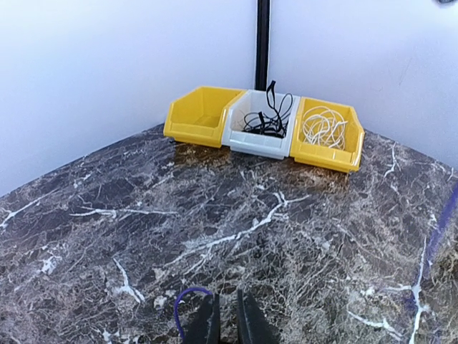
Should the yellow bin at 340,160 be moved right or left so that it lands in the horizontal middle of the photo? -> Left.
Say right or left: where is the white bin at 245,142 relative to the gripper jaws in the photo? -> Right.
